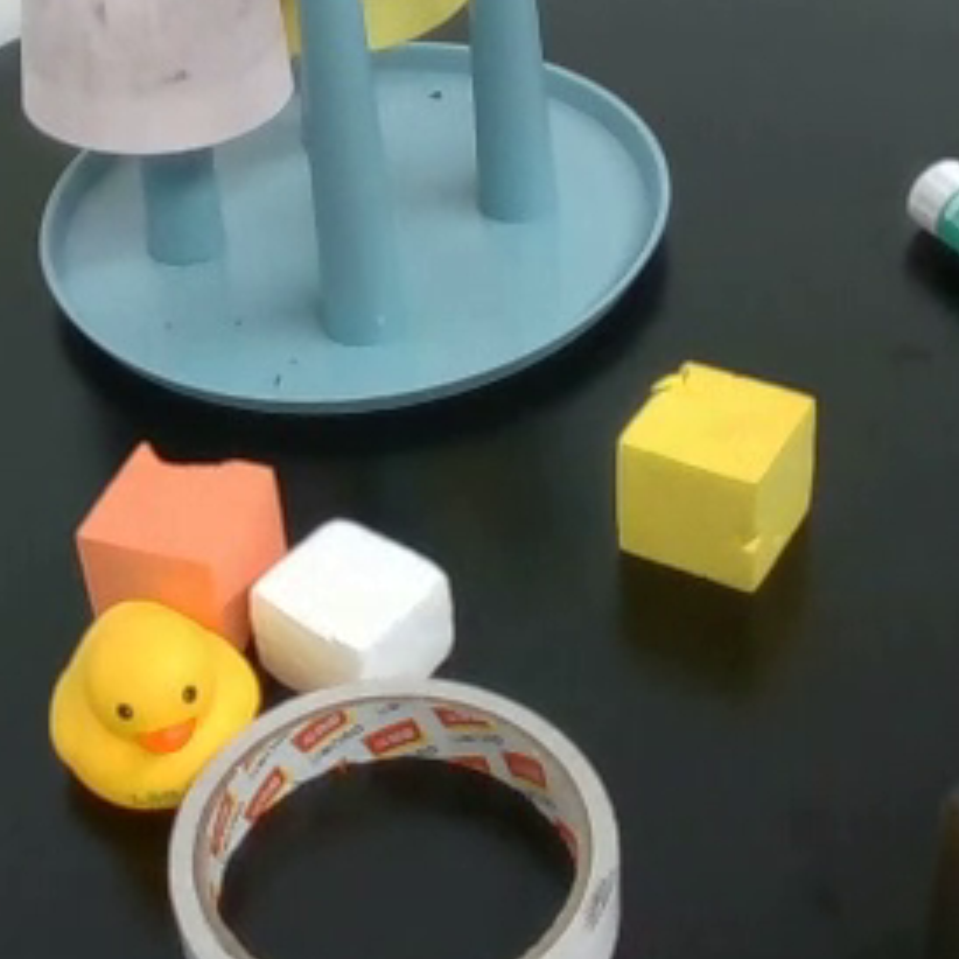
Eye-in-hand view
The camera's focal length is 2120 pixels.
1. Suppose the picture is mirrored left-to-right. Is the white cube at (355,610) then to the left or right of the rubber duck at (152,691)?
left
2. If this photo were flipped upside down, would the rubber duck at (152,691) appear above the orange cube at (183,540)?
yes
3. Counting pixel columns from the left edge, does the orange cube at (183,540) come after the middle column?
no
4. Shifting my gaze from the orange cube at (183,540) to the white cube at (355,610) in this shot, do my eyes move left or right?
right
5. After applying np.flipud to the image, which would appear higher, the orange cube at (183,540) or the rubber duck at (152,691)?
the rubber duck
